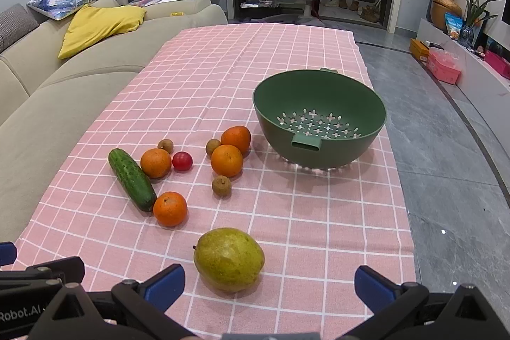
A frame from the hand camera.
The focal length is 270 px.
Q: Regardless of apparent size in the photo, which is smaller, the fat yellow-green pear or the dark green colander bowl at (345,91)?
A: The fat yellow-green pear.
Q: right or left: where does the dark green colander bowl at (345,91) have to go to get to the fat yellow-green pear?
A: Left.
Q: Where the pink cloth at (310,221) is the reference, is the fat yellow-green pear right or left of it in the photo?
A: Left.
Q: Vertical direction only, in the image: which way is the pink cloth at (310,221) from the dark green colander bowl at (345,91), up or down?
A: Down.
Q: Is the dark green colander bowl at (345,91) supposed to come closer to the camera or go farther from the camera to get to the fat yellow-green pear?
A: Closer.
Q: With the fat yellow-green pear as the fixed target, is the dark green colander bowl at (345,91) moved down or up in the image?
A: Down.
